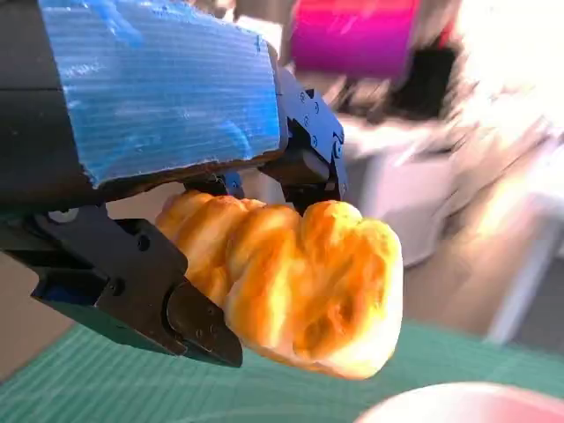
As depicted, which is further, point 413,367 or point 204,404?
point 413,367

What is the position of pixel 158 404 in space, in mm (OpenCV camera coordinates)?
(-90, 139, 251)

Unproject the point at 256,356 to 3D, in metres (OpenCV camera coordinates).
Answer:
(-0.021, 0.126, 0.304)

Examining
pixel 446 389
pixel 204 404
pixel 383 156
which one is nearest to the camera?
pixel 446 389

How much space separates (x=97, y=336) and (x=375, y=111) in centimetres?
165.9

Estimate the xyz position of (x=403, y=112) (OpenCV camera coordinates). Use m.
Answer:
(0.597, -0.495, 1.682)

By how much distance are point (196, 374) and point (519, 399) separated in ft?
0.718

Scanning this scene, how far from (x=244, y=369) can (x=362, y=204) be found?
4.306 ft

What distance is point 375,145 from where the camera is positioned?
54.57 inches

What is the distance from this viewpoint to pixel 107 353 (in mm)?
286

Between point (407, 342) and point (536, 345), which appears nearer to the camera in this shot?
point (407, 342)

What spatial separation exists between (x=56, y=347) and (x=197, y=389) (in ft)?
0.416

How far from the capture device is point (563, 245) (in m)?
0.824

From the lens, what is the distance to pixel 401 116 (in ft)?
5.564

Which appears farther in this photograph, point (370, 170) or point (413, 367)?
point (370, 170)

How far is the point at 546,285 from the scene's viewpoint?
988 millimetres

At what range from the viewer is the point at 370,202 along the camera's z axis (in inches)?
59.10

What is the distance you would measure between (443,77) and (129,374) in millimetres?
1736

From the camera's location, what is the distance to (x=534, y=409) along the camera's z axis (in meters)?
0.176

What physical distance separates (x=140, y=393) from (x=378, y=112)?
169.4 centimetres

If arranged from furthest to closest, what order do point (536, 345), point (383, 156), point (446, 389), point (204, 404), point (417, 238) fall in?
point (417, 238), point (383, 156), point (536, 345), point (204, 404), point (446, 389)

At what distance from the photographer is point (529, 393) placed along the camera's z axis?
0.301 m

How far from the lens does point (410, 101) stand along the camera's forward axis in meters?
1.650
